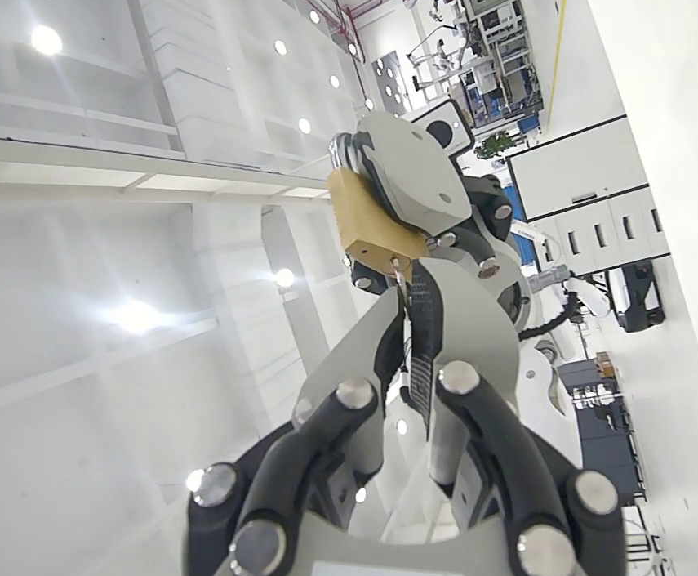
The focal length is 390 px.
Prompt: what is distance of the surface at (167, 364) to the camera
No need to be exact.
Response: 3.6 meters.

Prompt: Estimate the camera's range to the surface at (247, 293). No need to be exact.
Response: 4.3 meters.

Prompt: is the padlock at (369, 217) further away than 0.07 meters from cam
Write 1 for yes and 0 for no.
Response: 1

